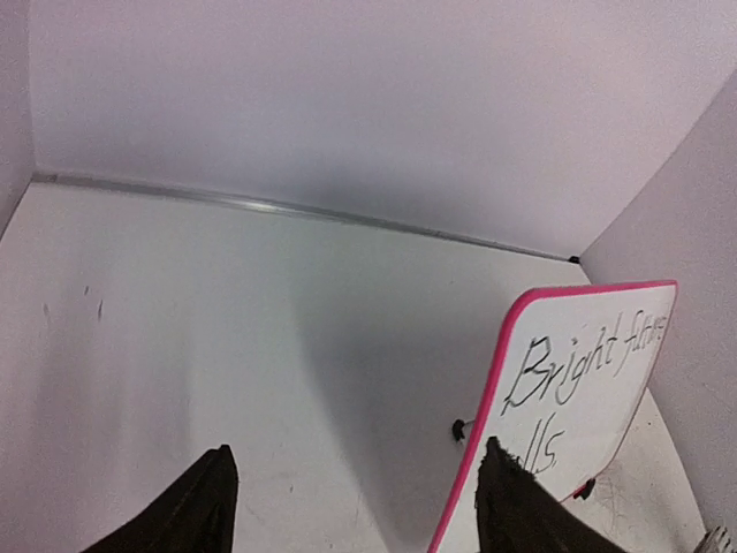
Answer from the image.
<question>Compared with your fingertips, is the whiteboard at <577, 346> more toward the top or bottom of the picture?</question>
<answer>The whiteboard at <577, 346> is nearer the top of the picture than the fingertips.</answer>
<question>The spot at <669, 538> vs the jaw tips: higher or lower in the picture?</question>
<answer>In the picture, the spot at <669, 538> appears lower than the jaw tips.</answer>
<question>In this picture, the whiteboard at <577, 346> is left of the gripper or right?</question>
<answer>Relative to the end effector, the whiteboard at <577, 346> falls on the right.</answer>
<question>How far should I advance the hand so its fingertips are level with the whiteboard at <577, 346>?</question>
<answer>Ignoring sideways offset, the whiteboard at <577, 346> is ahead of the fingertips along the gripper's axis by 14.7 cm.</answer>
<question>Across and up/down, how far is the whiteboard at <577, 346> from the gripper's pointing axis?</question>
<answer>The sideways and vertical offset from the gripper's axis to the whiteboard at <577, 346> is 16.3 cm right and 7.6 cm down.</answer>
